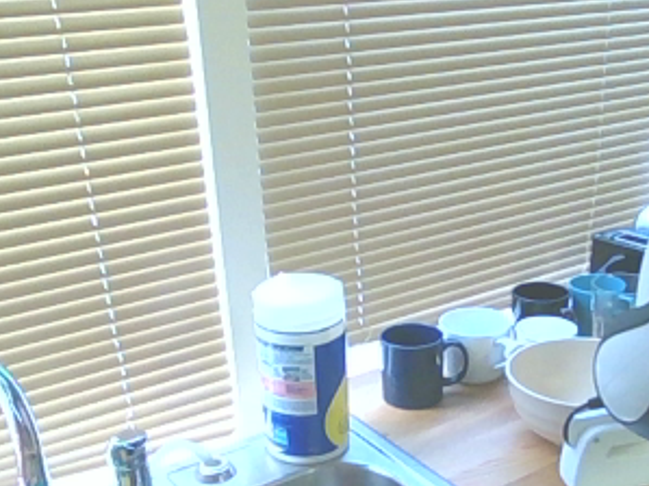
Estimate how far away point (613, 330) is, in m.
0.634
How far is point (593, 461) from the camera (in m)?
0.768
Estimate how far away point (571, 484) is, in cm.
77.8
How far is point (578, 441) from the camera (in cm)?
76.1
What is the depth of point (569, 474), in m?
0.777
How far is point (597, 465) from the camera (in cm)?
77.2
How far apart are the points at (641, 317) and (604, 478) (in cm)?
22.8
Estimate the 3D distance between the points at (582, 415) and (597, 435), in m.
0.021
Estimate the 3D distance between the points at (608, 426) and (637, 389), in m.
0.161
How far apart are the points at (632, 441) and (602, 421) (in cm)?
3.5
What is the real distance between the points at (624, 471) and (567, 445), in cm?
5.8
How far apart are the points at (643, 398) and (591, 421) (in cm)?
16.6
